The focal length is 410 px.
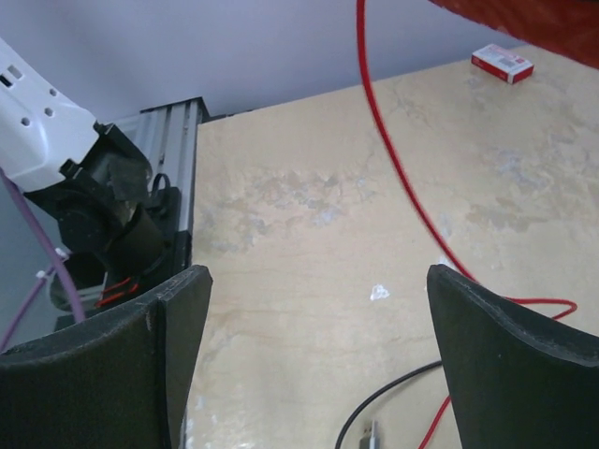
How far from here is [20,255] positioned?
0.486 metres

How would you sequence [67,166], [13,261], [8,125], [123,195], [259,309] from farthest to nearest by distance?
[13,261] > [259,309] > [123,195] > [67,166] > [8,125]

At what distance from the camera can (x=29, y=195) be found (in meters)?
0.322

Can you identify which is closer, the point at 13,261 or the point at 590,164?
the point at 590,164

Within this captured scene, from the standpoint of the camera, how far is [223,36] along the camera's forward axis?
568 millimetres

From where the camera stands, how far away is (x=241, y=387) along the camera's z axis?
33.8 centimetres

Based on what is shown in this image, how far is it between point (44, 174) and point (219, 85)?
36.8 cm

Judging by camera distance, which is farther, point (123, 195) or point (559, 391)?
point (123, 195)

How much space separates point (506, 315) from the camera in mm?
91

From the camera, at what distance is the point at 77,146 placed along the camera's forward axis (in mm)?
316

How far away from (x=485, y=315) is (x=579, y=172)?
404mm

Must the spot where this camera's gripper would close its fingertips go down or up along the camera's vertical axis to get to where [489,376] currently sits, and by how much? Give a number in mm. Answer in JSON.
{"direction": "down", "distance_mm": 18}

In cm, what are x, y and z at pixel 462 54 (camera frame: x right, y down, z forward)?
(24.8, -25.7, 60.3)

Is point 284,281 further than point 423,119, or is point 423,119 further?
point 423,119

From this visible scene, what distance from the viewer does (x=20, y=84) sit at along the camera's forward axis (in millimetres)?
287

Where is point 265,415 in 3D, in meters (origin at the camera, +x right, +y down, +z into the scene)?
(-0.027, 0.151, 0.319)

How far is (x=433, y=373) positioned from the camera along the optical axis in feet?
1.023

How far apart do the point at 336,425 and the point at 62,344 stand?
0.885 ft

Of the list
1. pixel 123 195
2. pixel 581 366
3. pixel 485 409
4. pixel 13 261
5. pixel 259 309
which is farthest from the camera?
pixel 13 261

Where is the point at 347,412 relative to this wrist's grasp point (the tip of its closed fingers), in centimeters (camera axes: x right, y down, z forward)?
(3.0, 12.7, 15.8)

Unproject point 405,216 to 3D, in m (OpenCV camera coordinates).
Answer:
(0.111, -0.008, 0.417)

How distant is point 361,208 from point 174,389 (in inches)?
13.47

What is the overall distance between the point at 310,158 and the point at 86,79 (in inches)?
13.88

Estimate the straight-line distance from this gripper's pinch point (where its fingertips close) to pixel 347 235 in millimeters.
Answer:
271

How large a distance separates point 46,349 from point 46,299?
1.389 feet

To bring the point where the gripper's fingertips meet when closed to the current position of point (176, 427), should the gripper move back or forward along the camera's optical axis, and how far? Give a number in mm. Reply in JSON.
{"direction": "back", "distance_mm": 32}

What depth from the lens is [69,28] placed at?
21.36 inches
